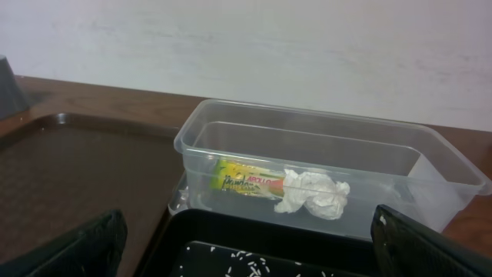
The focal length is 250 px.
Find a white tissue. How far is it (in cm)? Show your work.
Location: (311, 191)
Opposite edges: (283, 191), (346, 199)
Span in pixels = sqrt((346 - 283)^2 + (199 - 191)^2) = 64 px
True span ≈ 6.5 cm
Distance from the camera = focal length * true span / span in pixels = 250 * 6.5 / 64 = 25.4 cm
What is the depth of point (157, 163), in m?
0.379
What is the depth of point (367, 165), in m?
0.373
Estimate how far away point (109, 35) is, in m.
0.579
